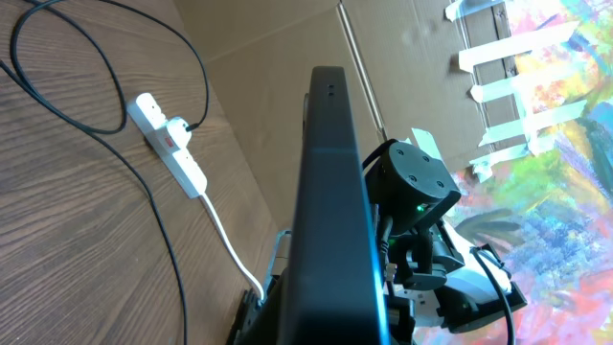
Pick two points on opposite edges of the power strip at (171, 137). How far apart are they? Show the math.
Real span ≈ 19.9 cm
Edges: (141, 95), (206, 185)
Span in the image = √((206 − 141)² + (185 − 95)²) = 111 px
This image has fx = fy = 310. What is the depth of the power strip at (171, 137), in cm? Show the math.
Depth = focal length × real span / span in the image = 310 × 19.9 / 111 = 55.6 cm
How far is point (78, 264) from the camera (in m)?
0.333
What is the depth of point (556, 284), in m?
1.118
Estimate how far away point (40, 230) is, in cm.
30.8
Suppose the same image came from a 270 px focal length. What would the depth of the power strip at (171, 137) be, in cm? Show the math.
Depth = focal length × real span / span in the image = 270 × 19.9 / 111 = 48.4 cm
